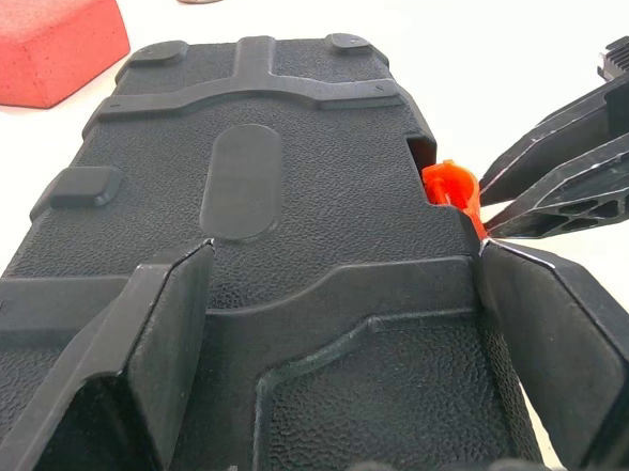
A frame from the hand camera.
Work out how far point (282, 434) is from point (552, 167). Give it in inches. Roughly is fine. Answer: 5 inches
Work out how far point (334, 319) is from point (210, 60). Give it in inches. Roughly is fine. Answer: 6 inches
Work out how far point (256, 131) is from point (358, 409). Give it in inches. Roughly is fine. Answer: 4 inches
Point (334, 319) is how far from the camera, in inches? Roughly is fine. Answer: 4 inches
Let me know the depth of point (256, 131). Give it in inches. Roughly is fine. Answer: 6 inches
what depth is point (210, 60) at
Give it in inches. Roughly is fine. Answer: 8 inches
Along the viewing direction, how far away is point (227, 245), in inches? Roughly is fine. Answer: 5 inches
